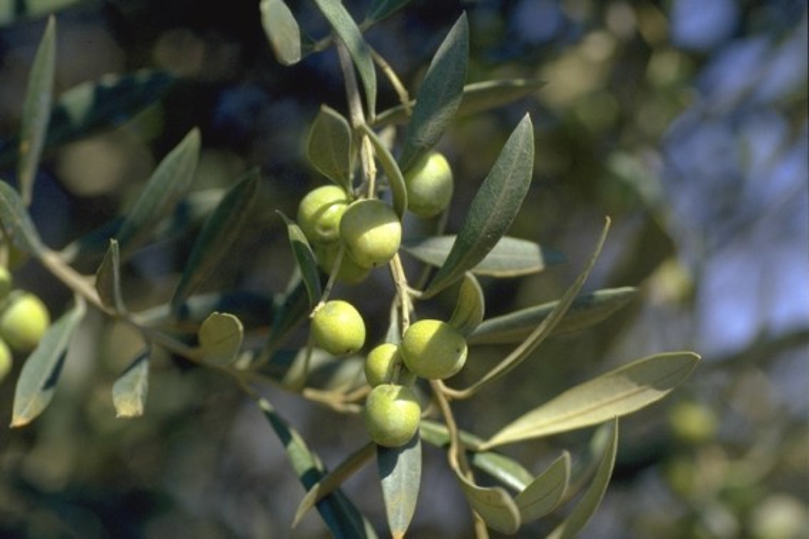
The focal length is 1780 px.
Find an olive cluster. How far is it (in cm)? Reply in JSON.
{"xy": [360, 257], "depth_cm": 46.0}
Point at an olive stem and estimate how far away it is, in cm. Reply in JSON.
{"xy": [401, 291], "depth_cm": 47.7}
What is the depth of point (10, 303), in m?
0.567
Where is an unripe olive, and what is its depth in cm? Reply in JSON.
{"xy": [433, 350], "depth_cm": 45.5}
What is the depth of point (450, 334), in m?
0.459
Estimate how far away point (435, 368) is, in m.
0.457
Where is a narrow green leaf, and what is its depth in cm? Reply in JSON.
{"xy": [601, 398], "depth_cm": 50.9}
